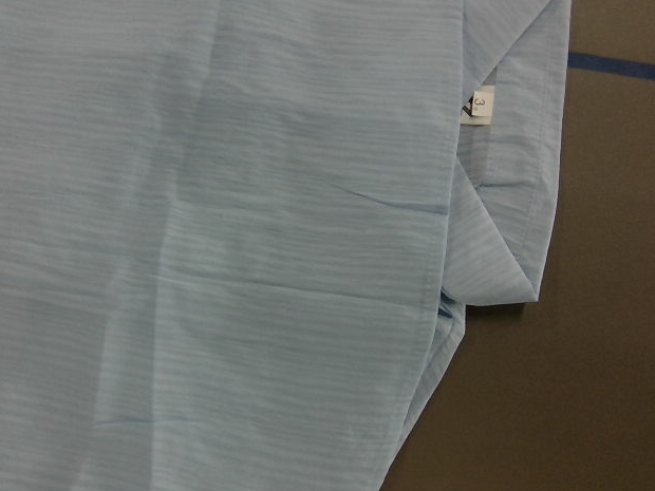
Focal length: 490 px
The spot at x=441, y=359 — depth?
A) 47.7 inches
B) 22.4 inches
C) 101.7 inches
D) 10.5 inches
D)

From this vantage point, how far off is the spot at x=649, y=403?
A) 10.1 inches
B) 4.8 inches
A)

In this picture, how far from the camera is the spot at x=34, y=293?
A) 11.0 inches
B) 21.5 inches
A)

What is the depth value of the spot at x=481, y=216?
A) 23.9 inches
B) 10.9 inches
B)

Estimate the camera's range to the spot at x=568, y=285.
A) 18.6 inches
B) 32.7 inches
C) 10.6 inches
C)

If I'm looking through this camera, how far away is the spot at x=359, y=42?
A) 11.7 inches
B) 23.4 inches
A)

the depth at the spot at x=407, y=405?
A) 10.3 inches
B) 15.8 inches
A)

